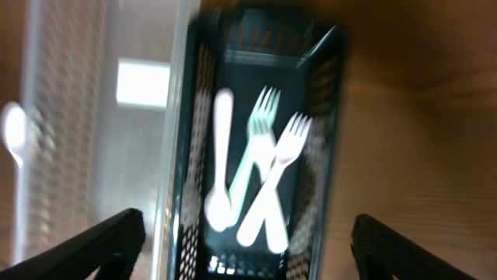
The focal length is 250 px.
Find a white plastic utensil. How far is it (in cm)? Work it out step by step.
Pixel: (216, 206)
Endpoints: (216, 230), (220, 89)
Size in the image = √((220 − 216)² + (230 − 89)²) = 141 px
Real size ≈ 16.1 cm
Depth = focal length × real size / size in the image = 250 × 16.1 / 141 = 28.5 cm
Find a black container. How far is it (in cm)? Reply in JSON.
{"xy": [256, 47], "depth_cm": 25.8}
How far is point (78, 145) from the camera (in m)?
0.295
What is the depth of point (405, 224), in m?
0.294
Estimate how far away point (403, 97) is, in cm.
28.4
